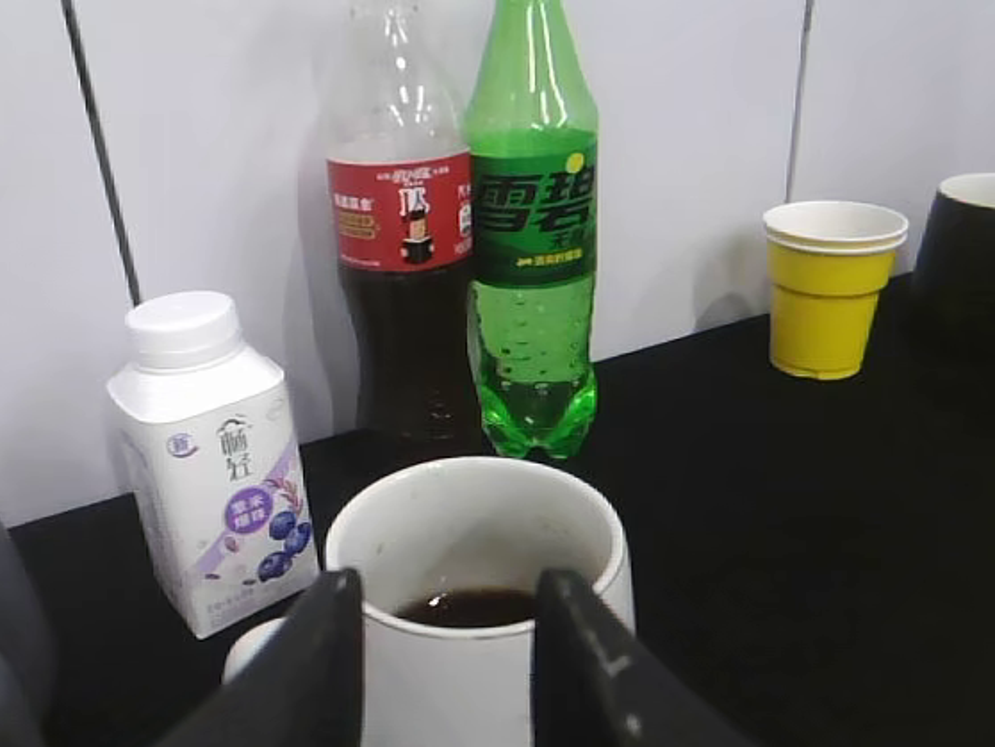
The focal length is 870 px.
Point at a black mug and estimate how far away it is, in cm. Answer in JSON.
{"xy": [953, 280], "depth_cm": 49.5}
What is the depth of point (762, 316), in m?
0.566
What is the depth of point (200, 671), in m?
0.312
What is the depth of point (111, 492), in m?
0.424
